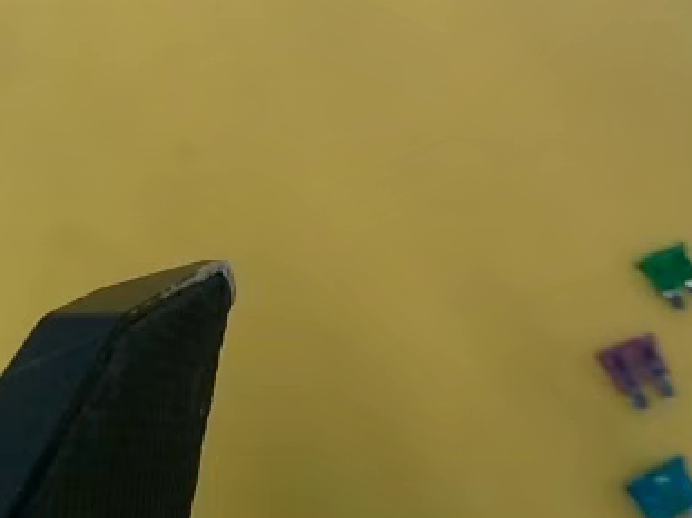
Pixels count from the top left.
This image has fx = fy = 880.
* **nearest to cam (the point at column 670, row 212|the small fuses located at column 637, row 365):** the small fuses located at column 637, row 365
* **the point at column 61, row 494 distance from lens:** 65 millimeters
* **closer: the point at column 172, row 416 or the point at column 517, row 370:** the point at column 172, row 416
